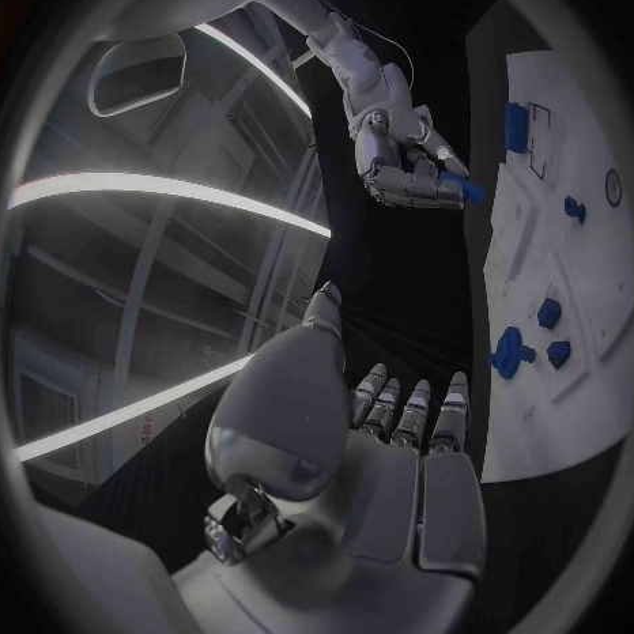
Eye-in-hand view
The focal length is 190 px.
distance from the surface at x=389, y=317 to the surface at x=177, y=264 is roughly 237.7 cm
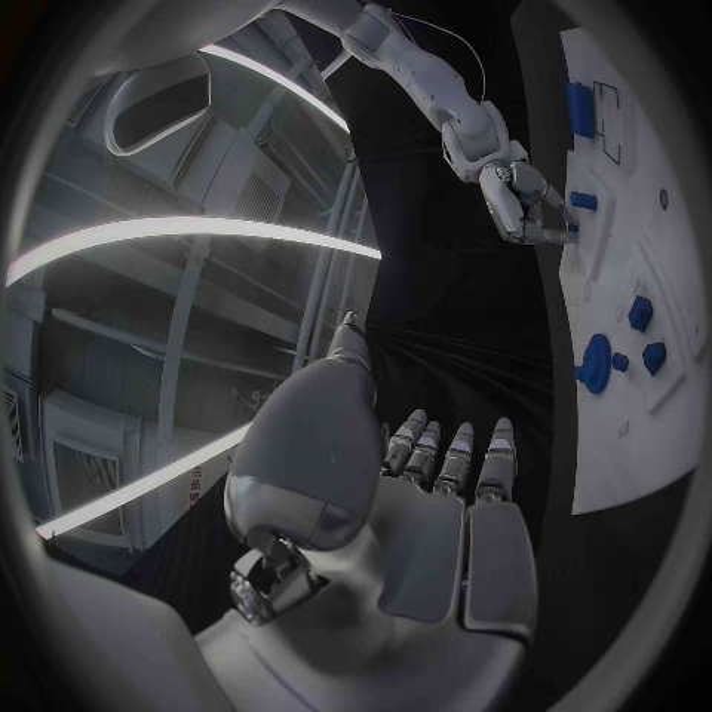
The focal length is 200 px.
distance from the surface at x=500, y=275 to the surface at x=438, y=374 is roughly 61.4 cm
